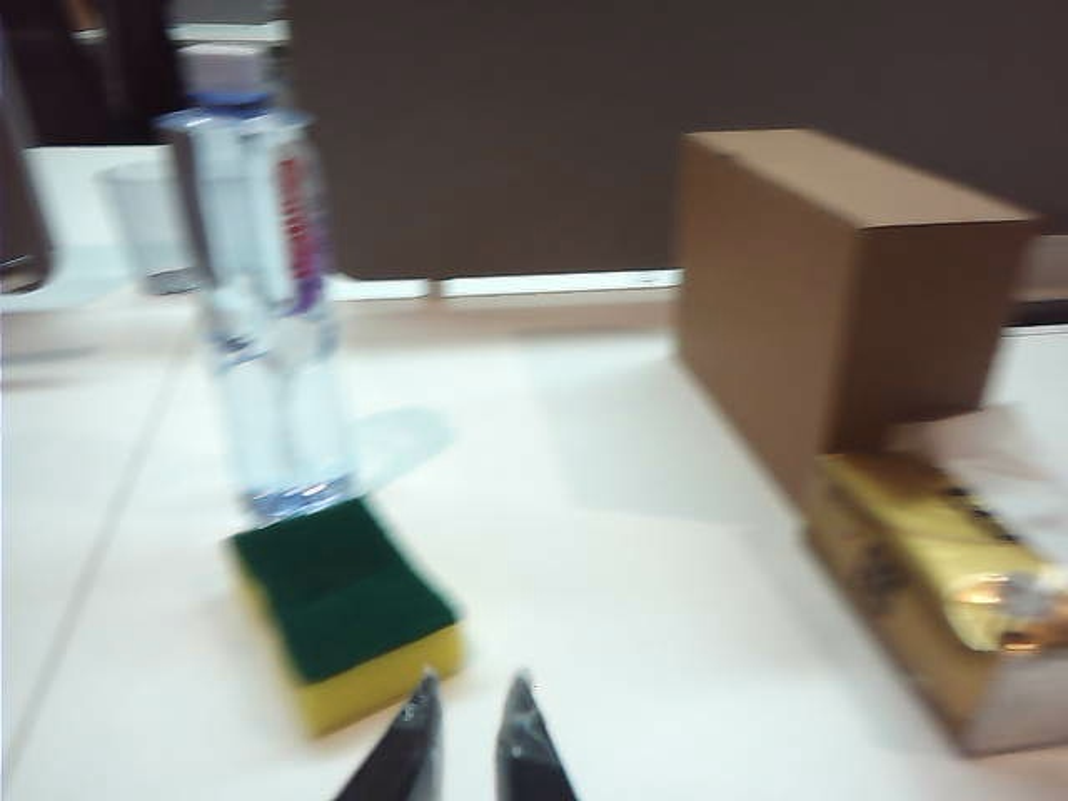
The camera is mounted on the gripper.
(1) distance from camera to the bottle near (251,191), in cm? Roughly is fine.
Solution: about 32 centimetres
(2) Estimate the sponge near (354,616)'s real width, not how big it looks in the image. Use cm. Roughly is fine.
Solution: about 6 centimetres
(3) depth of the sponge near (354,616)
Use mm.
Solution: about 315 millimetres
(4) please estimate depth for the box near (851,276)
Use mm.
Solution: about 351 millimetres
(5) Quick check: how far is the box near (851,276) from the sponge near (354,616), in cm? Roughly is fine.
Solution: about 27 centimetres
